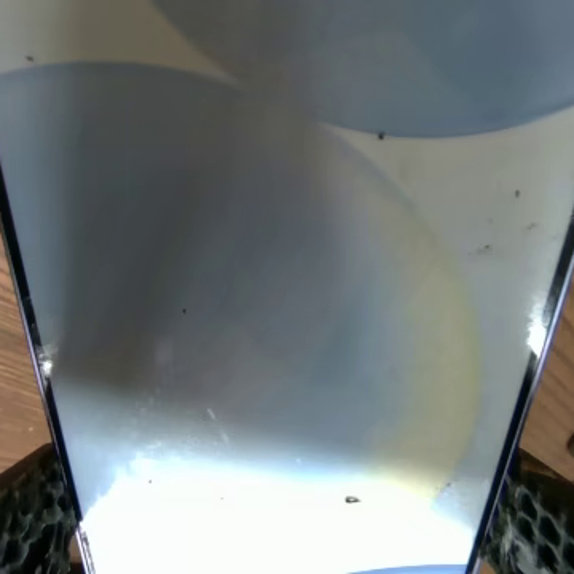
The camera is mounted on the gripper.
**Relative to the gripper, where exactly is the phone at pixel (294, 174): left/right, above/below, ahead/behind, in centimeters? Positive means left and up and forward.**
[-0.2, 5.6, -0.5]

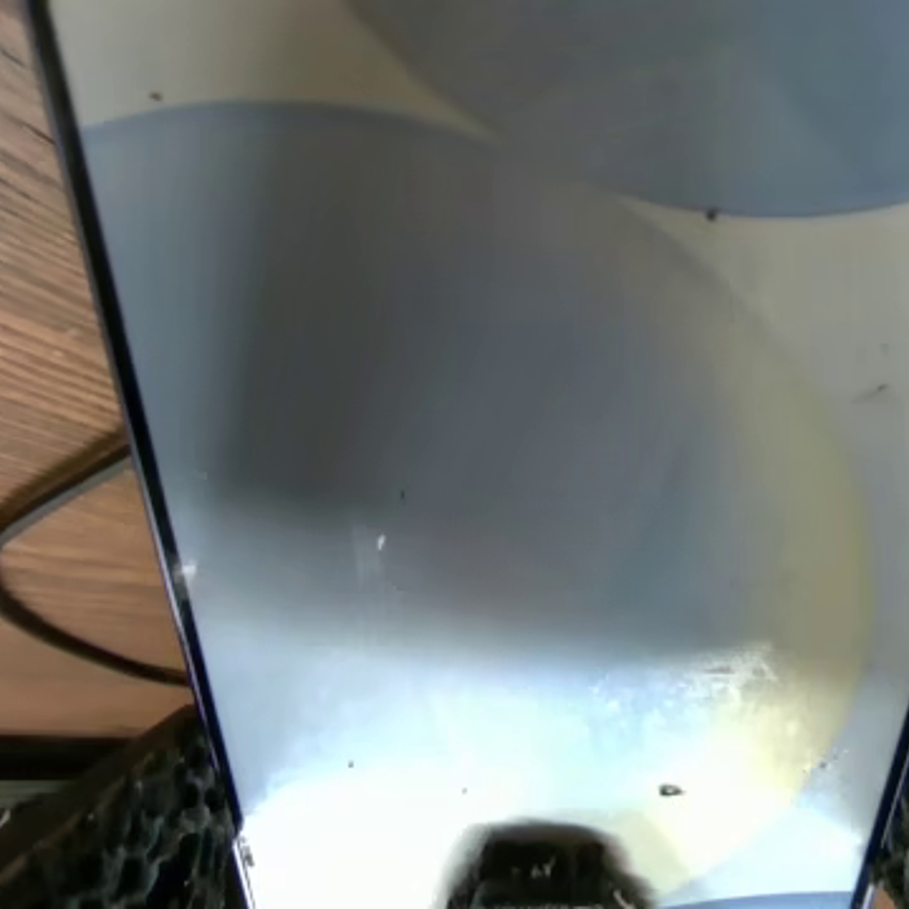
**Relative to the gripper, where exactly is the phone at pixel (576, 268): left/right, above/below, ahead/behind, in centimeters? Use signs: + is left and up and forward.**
[-0.2, 5.7, -0.5]

